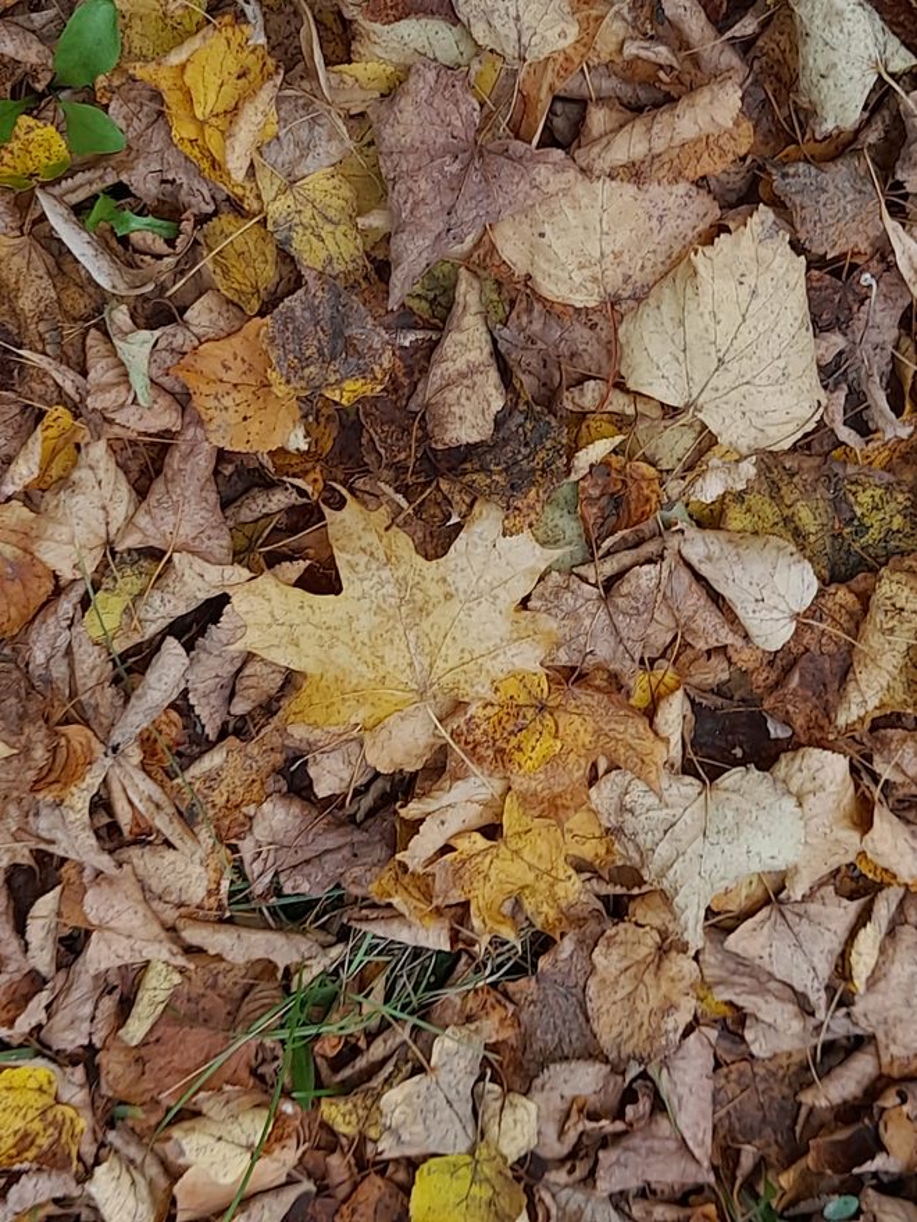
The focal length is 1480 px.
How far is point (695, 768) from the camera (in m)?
0.630
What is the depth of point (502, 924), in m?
0.616
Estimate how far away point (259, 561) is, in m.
0.590
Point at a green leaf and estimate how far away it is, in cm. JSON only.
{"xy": [125, 220], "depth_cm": 56.5}
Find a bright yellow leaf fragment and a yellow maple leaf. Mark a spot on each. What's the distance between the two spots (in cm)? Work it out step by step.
Bright yellow leaf fragment: pixel (218, 100), depth ≈ 54.0 cm
Yellow maple leaf: pixel (400, 620), depth ≈ 56.5 cm
Gap in the image plane ≈ 20.0 cm
Depth gap = 56.5 - 54.0 = 2.5 cm
Total distance = √(gap in the image plane² + depth gap²) = √(20.0² + 2.5²) = 20.2 cm
